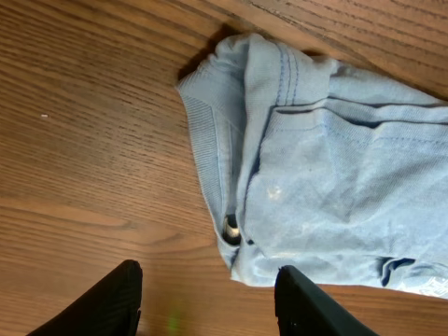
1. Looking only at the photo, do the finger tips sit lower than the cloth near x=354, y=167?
Yes.
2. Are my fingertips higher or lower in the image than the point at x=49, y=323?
The fingertips are higher in the image.
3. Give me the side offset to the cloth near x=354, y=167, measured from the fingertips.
The lateral move that lines the hand up with the cloth near x=354, y=167 is 8.4 cm to the right.
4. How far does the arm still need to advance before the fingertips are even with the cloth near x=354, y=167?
The forward offset of the cloth near x=354, y=167 from the gripper's fingertips along the tool axis is 8.8 cm.
